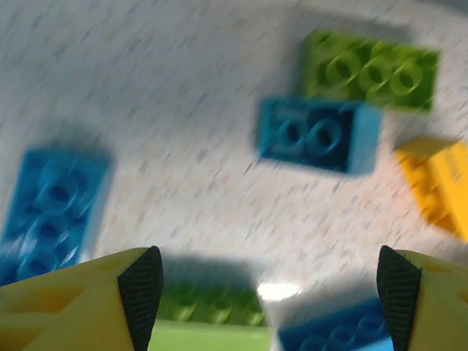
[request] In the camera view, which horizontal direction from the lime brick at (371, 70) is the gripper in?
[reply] Left
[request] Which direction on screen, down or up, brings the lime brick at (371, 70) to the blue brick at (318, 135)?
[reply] Down
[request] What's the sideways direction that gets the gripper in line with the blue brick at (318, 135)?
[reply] Right
